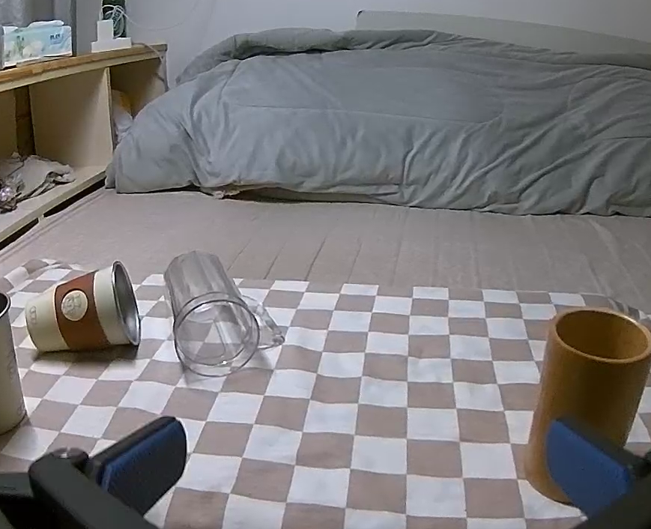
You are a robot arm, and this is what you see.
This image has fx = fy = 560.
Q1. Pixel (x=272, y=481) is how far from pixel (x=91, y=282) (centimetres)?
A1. Approximately 26.9 cm

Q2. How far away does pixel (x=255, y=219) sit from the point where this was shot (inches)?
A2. Approximately 43.5 in

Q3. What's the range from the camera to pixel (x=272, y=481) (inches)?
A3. Approximately 14.7 in

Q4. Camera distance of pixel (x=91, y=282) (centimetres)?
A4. Approximately 50.9 cm

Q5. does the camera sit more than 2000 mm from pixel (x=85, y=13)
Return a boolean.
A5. False

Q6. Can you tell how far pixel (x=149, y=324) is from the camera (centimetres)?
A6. Approximately 57.5 cm

